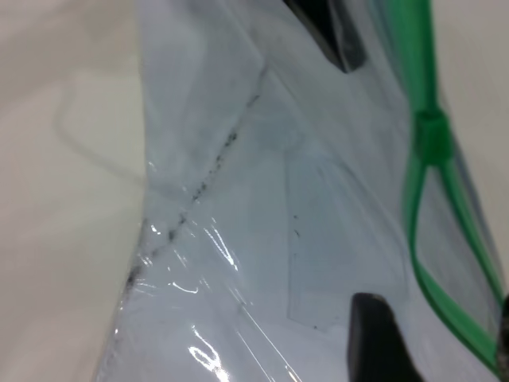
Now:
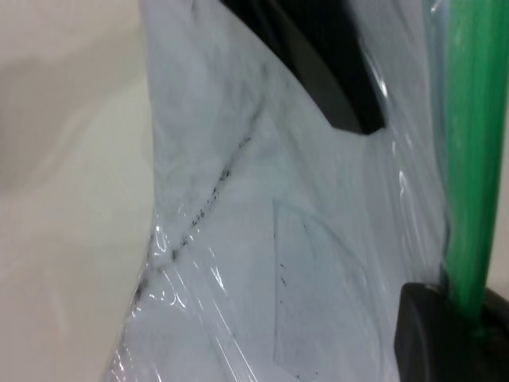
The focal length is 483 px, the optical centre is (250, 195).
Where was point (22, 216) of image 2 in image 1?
out of view
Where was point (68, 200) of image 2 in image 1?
out of view
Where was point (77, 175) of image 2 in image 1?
out of view
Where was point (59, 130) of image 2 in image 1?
out of view
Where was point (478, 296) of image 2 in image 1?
on the gripper
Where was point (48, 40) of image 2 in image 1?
out of view
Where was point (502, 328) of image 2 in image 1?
on the gripper
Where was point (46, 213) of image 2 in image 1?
out of view
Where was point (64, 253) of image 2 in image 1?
out of view
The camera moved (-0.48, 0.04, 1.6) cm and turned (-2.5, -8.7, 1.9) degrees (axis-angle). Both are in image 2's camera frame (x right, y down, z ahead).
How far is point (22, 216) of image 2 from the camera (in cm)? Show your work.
Same point in image 1: out of view, so can't triangulate
Estimated depth ≈ 36.1 cm
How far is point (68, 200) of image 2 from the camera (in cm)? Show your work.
Same point in image 1: out of view, so can't triangulate
Estimated depth ≈ 35.1 cm
